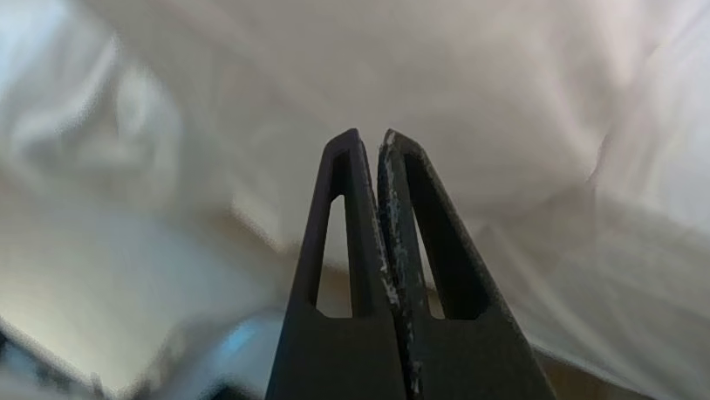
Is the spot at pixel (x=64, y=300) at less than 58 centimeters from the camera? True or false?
False.
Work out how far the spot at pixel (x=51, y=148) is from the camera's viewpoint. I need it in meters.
0.536
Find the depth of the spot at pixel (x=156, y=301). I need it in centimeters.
117.0
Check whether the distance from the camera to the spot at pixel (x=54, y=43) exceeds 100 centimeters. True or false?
False.
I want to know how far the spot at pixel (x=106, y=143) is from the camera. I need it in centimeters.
52.1
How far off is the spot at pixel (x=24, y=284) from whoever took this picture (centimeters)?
135.0
